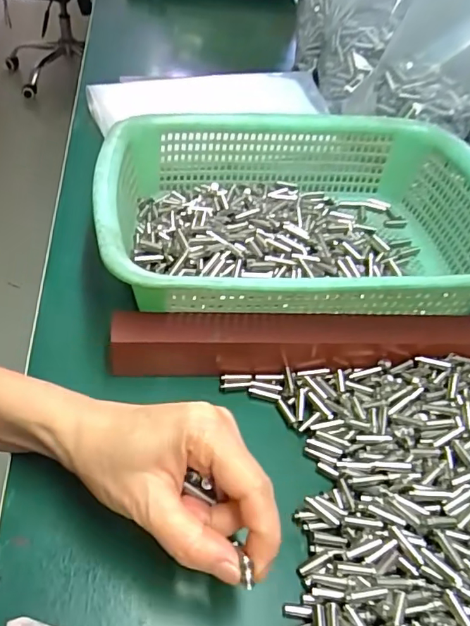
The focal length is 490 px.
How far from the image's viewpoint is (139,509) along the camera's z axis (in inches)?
7.96

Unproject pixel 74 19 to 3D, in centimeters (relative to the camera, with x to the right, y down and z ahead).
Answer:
(-77.2, -135.8, 233.6)

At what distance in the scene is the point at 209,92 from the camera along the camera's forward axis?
24.11 inches

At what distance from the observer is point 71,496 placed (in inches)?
10.38

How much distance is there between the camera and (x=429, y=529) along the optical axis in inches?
10.39

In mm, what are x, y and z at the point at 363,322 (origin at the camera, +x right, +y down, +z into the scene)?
(84, 9, 346)

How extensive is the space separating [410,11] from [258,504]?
500 millimetres

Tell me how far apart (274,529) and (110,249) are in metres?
0.19

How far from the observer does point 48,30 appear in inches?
92.65

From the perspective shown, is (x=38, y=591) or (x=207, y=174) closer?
(x=38, y=591)

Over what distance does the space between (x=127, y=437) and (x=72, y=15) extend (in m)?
2.63

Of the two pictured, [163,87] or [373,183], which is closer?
[373,183]

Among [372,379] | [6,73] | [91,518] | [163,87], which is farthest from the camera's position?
[6,73]

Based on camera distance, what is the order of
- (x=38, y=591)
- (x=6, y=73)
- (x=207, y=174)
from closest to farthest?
1. (x=38, y=591)
2. (x=207, y=174)
3. (x=6, y=73)

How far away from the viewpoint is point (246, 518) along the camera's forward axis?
0.20m

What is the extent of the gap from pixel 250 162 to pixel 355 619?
376 mm

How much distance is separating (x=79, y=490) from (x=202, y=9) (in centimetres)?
97.0

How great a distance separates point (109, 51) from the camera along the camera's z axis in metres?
1.04

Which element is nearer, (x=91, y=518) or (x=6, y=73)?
(x=91, y=518)

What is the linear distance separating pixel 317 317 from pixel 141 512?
189 mm

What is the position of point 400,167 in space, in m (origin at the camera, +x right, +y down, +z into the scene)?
(0.146, -0.129, 0.485)

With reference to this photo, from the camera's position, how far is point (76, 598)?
0.730ft

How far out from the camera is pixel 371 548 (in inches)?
9.90
